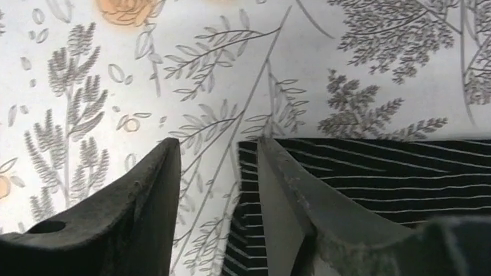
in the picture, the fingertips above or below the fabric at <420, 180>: above
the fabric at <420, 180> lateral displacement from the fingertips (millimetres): right by 87
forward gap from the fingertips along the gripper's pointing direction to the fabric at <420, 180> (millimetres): 9
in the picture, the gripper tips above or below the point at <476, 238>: above
